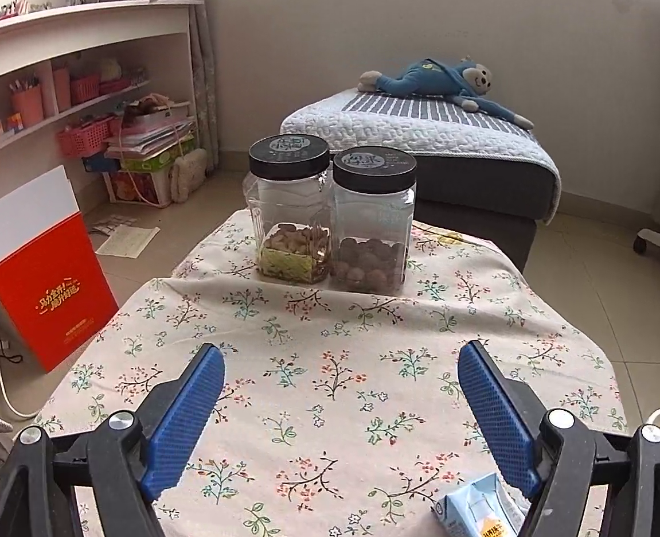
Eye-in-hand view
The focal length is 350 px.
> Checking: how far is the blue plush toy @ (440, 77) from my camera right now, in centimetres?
I'd say 79.2 cm.
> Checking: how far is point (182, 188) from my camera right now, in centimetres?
I'd say 118.5 cm.
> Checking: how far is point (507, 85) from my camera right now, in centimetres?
I'd say 97.4 cm.
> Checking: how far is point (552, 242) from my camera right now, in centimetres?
I'd say 99.1 cm.
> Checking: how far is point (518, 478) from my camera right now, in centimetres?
I'd say 6.3 cm.
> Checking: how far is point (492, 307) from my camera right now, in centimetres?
I'd say 38.3 cm.
